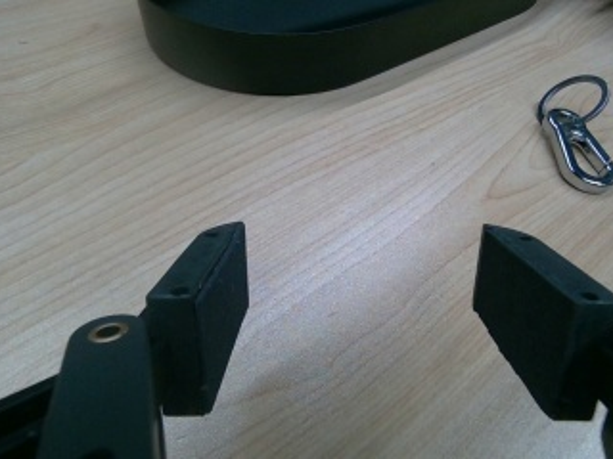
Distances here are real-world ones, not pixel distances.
How far from the point at (x=608, y=362) is the point at (x=75, y=77)? Roughly is fine. Best guess: 239 millimeters.
What distance separates the point at (x=301, y=209) from the camera? Roughly is fine. Close to 162 millimeters.
Please identify which of the point at (x=447, y=349) and the point at (x=75, y=77) is nearest the camera. The point at (x=447, y=349), by the look of it.
Give the depth of the point at (x=554, y=270) relative to the camera. Roughly is fine. 73 millimeters.
For this image, is the point at (x=418, y=245) less than 90 millimeters away from the camera? no
Which lies at a shorter distance from the camera: the point at (x=608, y=362) or the point at (x=33, y=121)? Going with the point at (x=608, y=362).
